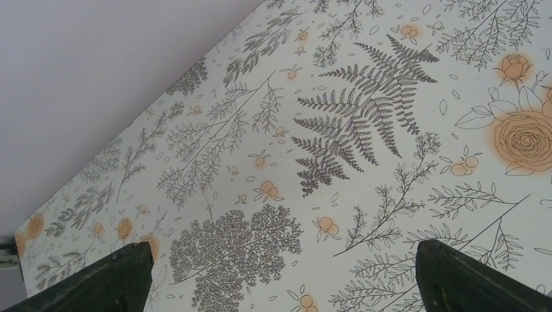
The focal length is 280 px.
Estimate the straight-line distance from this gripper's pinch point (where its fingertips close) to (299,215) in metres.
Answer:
0.140

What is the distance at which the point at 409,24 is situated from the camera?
24.1 centimetres

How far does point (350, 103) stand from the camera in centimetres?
24.1

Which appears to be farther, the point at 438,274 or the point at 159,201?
the point at 159,201

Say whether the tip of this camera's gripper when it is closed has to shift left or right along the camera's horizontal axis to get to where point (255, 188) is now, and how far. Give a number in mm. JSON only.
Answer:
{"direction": "left", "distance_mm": 21}

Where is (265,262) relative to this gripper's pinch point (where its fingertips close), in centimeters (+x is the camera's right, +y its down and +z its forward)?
(-1.1, 5.5, 13.8)

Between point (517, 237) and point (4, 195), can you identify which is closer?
point (517, 237)

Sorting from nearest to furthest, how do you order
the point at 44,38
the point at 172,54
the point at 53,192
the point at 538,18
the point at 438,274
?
the point at 438,274 < the point at 538,18 < the point at 44,38 < the point at 172,54 < the point at 53,192

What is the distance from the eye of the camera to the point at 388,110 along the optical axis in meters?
0.229

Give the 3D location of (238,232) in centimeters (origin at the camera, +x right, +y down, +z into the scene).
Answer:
(-3.4, 6.8, 24.8)

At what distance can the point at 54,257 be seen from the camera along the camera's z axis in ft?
1.034

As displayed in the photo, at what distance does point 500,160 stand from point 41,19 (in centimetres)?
36.3

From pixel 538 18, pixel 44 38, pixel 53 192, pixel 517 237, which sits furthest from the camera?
pixel 53 192

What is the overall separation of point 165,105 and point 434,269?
0.301m

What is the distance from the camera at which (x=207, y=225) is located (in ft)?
0.853

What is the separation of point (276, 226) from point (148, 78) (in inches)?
8.43

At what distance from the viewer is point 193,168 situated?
28.1 cm

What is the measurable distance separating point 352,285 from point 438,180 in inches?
3.94

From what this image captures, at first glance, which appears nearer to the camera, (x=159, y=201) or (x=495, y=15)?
(x=495, y=15)

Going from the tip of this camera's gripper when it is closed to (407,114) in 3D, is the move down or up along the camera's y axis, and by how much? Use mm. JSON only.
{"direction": "up", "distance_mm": 67}

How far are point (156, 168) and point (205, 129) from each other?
69mm

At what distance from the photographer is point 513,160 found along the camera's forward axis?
0.192m

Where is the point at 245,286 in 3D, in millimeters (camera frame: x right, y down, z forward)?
(-26, 110, 234)

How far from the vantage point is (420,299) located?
19.1 cm

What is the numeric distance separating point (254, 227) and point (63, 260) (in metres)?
0.234

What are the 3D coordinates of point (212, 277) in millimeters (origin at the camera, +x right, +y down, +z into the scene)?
(-57, 108, 246)

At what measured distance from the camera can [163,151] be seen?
299 millimetres
